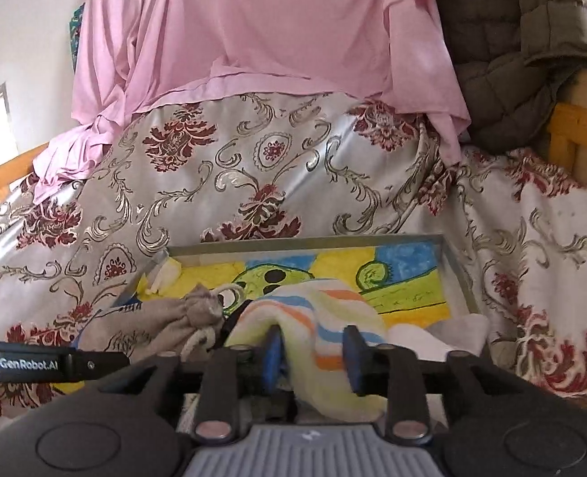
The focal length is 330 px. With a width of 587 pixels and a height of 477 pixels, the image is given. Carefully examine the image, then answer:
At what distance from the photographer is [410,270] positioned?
0.34m

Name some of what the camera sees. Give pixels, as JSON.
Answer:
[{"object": "striped sock", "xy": [308, 314]}]

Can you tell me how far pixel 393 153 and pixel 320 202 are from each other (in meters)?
0.14

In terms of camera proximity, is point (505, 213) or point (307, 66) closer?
point (505, 213)

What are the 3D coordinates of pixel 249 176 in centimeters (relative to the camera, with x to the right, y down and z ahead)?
(-6.6, -9.3, 49.2)

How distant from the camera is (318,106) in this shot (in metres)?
0.54

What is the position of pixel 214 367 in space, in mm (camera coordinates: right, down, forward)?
(-21, 34, 81)

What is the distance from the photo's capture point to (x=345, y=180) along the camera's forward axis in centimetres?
45.9

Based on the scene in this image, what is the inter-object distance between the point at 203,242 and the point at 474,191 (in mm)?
395

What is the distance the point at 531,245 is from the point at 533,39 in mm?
342

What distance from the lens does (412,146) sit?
1.620 feet

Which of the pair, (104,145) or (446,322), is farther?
(104,145)

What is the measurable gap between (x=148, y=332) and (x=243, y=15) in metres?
0.85

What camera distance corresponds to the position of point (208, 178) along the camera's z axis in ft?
1.64

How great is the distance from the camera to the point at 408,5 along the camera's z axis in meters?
0.49

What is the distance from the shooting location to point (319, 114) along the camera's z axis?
522 mm

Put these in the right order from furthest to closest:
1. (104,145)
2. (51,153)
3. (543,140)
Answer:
(104,145)
(51,153)
(543,140)

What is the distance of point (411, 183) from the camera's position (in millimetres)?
456
